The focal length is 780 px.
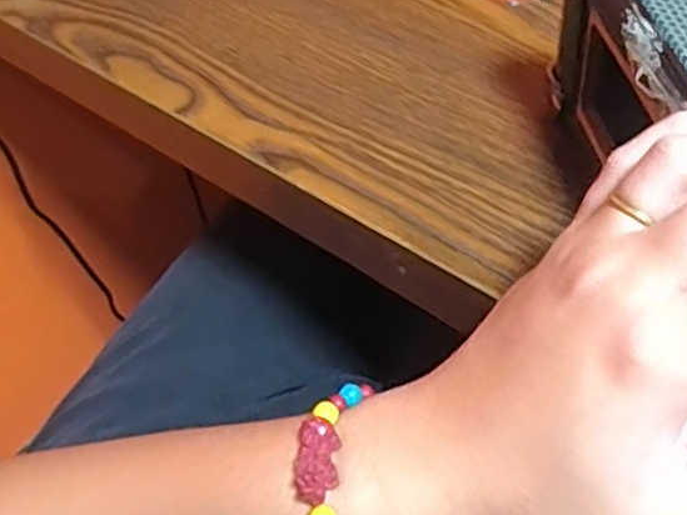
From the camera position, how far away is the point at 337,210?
354 millimetres

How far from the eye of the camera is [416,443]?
0.798 feet

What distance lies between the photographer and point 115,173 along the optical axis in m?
0.872

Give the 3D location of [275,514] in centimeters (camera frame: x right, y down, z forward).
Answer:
(-2.1, 8.1, 25.5)

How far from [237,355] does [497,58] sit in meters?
0.251

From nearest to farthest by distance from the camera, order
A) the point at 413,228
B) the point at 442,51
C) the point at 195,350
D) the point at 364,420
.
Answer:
the point at 364,420 → the point at 413,228 → the point at 442,51 → the point at 195,350

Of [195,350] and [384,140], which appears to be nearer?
[384,140]

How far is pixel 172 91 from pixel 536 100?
186 millimetres

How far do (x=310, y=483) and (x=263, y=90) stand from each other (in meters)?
0.222

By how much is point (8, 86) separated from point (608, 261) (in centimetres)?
58.1

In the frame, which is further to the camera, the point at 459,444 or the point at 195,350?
the point at 195,350

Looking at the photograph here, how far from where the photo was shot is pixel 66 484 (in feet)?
0.966

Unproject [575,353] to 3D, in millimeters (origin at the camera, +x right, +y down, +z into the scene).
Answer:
(62, 26, 206)

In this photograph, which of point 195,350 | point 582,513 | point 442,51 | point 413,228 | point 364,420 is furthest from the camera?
point 195,350

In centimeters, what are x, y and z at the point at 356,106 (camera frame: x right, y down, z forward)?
(0.6, -7.5, 38.3)

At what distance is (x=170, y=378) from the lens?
49.8 centimetres

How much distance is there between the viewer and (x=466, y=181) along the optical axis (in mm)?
350

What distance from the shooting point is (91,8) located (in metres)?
0.458

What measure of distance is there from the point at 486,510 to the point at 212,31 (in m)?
0.301

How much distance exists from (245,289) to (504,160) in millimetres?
219

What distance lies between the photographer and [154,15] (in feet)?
1.471

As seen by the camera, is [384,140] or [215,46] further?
[215,46]

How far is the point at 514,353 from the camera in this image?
0.747ft
